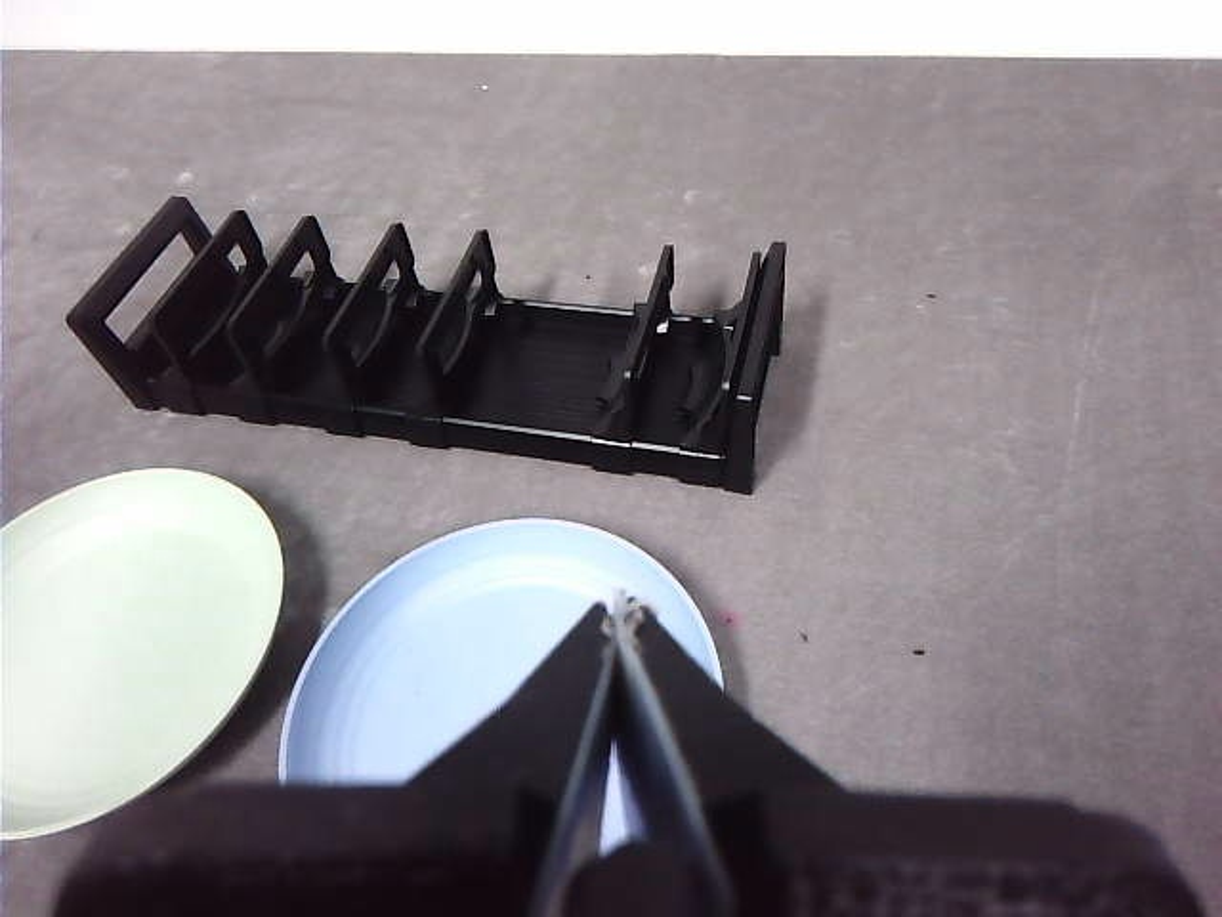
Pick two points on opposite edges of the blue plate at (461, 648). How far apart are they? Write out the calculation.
Physical span ≈ 18.7 cm
Edges: (288, 700), (675, 581)
Apparent span = sqrt((675 - 288)^2 + (700 - 581)^2) = 405 px
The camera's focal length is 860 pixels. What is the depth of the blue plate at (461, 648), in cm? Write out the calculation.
Distance from the camera = focal length * physical span / apparent span = 860 * 18.7 / 405 = 39.7 cm
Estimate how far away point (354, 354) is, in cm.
54.1
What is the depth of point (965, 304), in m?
0.533
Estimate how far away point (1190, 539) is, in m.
0.423
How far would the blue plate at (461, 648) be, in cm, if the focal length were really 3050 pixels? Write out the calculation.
Distance from the camera = focal length * physical span / apparent span = 3050 * 18.7 / 405 = 140.8 cm
